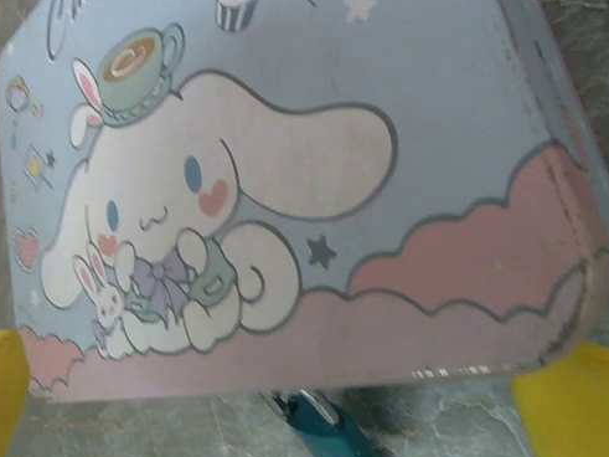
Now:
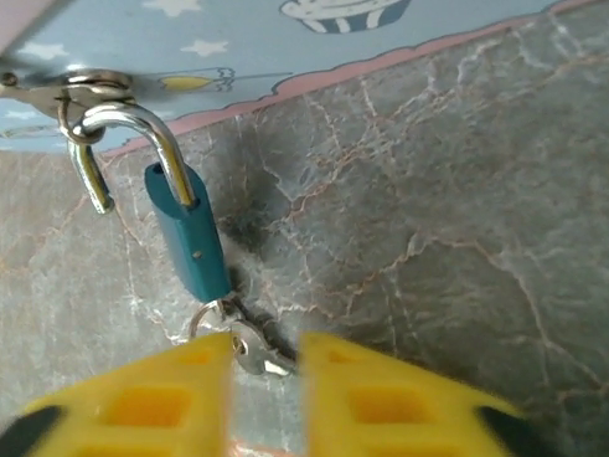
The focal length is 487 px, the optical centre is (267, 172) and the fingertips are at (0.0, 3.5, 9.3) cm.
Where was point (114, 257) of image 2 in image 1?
[199, 412]
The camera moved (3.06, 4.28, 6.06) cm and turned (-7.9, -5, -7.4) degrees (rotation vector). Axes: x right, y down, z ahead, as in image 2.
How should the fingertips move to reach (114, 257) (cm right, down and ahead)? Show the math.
Match in image 1: (199, 412)
Lens distortion: small
With the camera's turn undone = (199, 412) rotated by (7.9, 5, 7.4) degrees = (220, 324)
Parallax in x = 220 - 114 = 106 px
Pixels from centre = 220 - 267 = -47 px
Depth = (focal length × move right - pixels from centre × move ahead) / parallax = (487 × 3.06 - (-47) × 6.06) / 106 = (1490.22 - (-284.82)) / 106 = 1775.04 / 106 = 16.7 cm
Right of the camera = (x - centre x) × depth / focal length = (114 - 267) × 16.7 / 487 = -5.2 cm
Down from the camera = (y - centre y) × depth / focal length = (257 - 172) × 16.7 / 487 = 2.9 cm
Offset = (right, down, depth) - fingertips = (-5.2, 2.9, 16.7) - (0.0, 3.5, 9.3) = (-5.2, -0.6, 7.4) cm
Between the fingers? no
